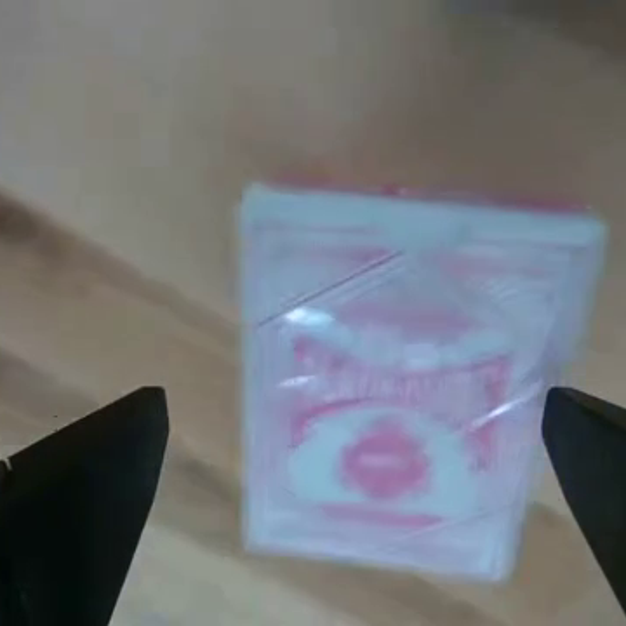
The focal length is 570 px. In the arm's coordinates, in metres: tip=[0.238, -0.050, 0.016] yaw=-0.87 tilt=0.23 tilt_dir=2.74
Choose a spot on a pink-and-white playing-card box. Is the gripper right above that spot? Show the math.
Pink-and-white playing-card box: pixel (418, 294)
Where the gripper would land: (367, 396)
Gap right in the image ≈ 0.009 m
Gap up in the image ≈ 0.023 m
Image right, in the arm's axes = (cos(yaw), sin(yaw)) = (cos(-0.87), sin(-0.87)) = (0.645, -0.764)
Image up, in the arm's axes = (-sin(yaw), cos(yaw)) = (0.764, 0.645)
Move = gap right × image right + gap up × image up = 0.009 × (0.645, -0.764) + 0.023 × (0.764, 0.645) = (0.023, 0.008) m
Goal = tip + move = (0.238, -0.050) + (0.023, 0.008) = (0.261, -0.042) m
Distance to move = √(0.023² + 0.008²) = 0.024 m
Lined up (within 0.02 m)? 0.024 ≥ 0.02, so no
